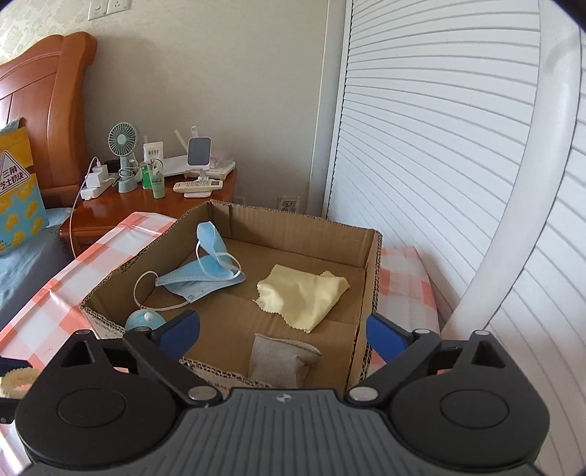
nearer to lens (point (151, 95) / point (309, 207)): point (151, 95)
foreground pick, point (204, 366) vs point (460, 326): point (204, 366)
point (209, 57) camera range: 28.0 inches
